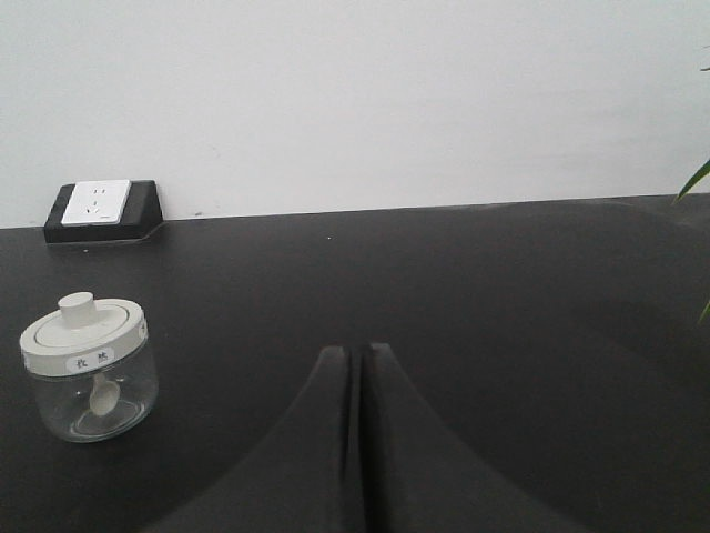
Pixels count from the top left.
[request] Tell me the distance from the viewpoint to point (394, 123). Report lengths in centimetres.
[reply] about 84.2 cm
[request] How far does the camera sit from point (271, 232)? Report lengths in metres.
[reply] about 0.811 m
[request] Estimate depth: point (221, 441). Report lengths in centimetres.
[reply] about 38.9 cm
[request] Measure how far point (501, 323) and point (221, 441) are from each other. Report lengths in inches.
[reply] about 10.8 in
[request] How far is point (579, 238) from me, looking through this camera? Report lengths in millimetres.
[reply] about 720 mm
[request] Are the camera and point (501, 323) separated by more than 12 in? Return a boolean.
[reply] true
